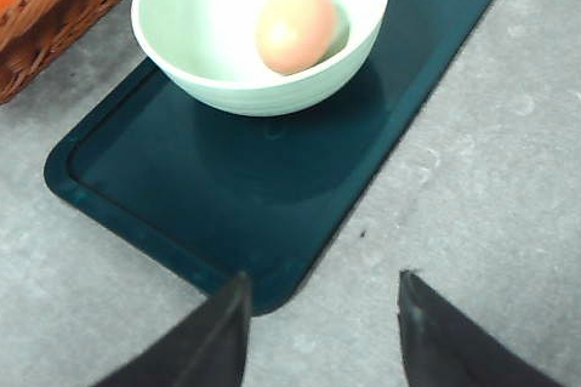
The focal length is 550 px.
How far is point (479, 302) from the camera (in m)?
0.252
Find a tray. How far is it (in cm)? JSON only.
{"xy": [221, 195], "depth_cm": 29.0}
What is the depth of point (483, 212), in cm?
27.6
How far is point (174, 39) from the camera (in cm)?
30.3
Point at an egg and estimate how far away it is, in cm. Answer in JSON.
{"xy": [296, 21], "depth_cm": 29.7}
